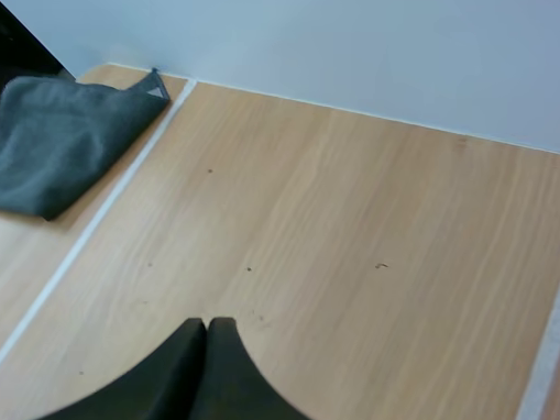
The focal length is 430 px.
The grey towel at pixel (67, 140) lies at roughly 21 inches from the camera.
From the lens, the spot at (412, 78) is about 15 inches away.
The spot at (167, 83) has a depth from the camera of 23 inches.
